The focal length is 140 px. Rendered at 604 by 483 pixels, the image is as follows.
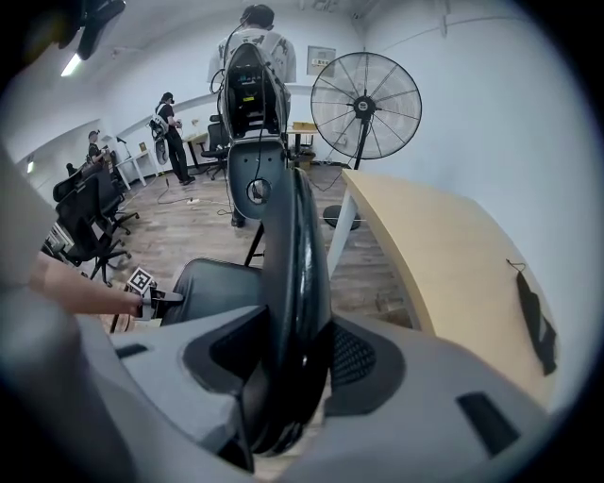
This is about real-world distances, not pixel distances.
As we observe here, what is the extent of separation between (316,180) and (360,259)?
5.279 ft

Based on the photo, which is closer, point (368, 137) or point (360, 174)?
point (360, 174)

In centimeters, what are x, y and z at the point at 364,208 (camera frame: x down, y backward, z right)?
(-9.7, -37.5, 20.6)

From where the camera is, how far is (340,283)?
1019 mm

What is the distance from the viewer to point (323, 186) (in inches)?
82.71

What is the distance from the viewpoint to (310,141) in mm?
2482

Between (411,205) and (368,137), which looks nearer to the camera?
(411,205)

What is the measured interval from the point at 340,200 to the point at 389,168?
2.554ft

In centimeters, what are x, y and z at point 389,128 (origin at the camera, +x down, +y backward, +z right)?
(-81.2, -74.3, 69.2)

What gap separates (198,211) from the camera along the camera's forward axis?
1.588m

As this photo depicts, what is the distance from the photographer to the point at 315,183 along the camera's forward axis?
2.156 m

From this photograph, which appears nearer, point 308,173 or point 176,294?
point 176,294

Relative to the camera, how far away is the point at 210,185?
6.852 feet

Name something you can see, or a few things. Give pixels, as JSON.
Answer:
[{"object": "standing fan", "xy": [366, 92]}]

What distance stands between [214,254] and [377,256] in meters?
1.473

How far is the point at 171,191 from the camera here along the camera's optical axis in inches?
79.12

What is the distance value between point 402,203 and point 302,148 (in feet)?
9.006

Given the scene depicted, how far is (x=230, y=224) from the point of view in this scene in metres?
1.433
